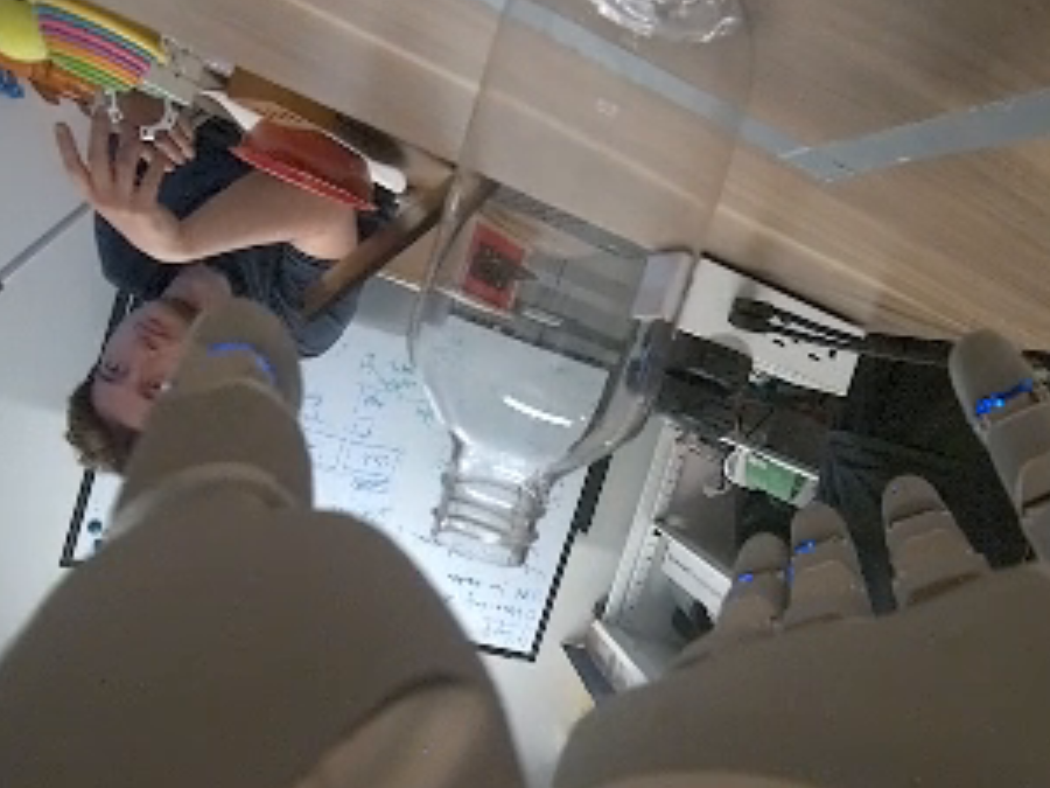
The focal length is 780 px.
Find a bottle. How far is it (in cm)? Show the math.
Location: (603, 134)
Opposite edges: (447, 203), (688, 277)
Span in pixels = sqrt((688 - 447)**2 + (277 - 203)**2) = 252 px
Actual span ~ 5.9 cm
Depth = focal length * actual span / span in pixels = 780 * 5.9 / 252 = 18.3 cm
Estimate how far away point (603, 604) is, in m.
2.463
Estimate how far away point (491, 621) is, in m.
2.171
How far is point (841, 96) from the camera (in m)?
0.214
